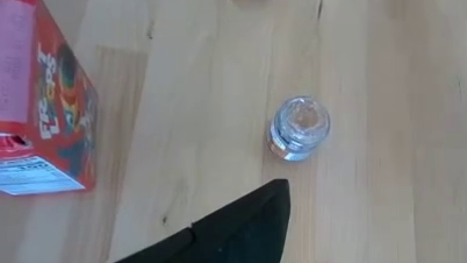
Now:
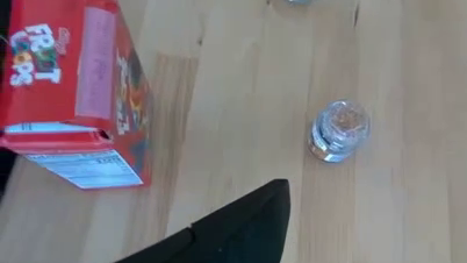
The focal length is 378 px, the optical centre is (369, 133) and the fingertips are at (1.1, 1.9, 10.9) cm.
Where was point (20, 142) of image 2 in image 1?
out of view
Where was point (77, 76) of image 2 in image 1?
out of view
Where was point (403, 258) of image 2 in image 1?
[367, 258]
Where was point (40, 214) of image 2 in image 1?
out of view
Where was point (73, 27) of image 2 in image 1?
out of view
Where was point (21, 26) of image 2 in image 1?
out of view
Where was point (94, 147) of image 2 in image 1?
[8, 154]
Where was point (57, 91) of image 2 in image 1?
out of view
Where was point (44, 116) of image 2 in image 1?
out of view
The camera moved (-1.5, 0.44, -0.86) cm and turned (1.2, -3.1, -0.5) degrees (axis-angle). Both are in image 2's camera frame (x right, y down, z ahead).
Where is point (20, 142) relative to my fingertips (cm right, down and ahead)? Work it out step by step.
In image 1: out of view, so can't triangulate
Depth ≈ 15.5 cm
Right of the camera ≈ -14.5 cm
Down from the camera ≈ 0.4 cm
From the fingertips = (right, down, depth) - fingertips = (-14.5, 0.4, 15.5) - (1.1, 1.9, 10.9) = (-15.6, -1.5, 4.6) cm
Between the fingers? no
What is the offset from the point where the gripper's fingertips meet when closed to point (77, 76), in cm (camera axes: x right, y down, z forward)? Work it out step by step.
In image 1: out of view, so can't triangulate
Depth ≈ 16.4 cm
Right of the camera = (x - centre x) · depth / focal length = (77 - 369) · 16.4 / 378 = -12.7 cm
Down from the camera = (y - centre y) · depth / focal length = (76 - 133) · 16.4 / 378 = -2.5 cm
From the fingertips = (right, down, depth) - fingertips = (-12.7, -2.5, 16.4) - (1.1, 1.9, 10.9) = (-13.8, -4.4, 5.5) cm
Between the fingers? no
